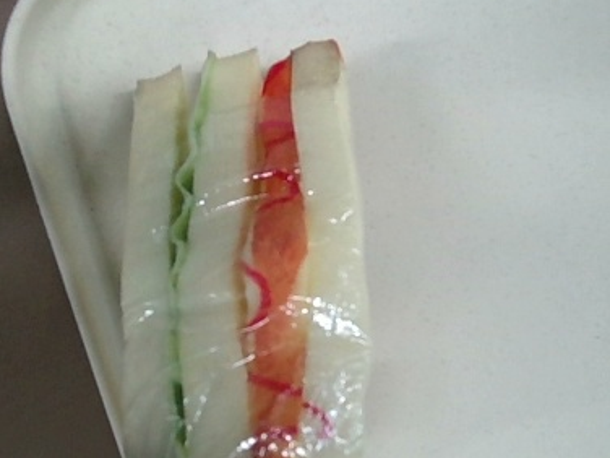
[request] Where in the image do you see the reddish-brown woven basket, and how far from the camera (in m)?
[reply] This photo doesn't show any reddish-brown woven basket.
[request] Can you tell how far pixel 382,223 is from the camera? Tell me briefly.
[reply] 0.195 m from the camera.
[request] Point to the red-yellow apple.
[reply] I can't spot any red-yellow apple.
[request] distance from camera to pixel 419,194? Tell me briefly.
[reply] The depth is 0.194 m.
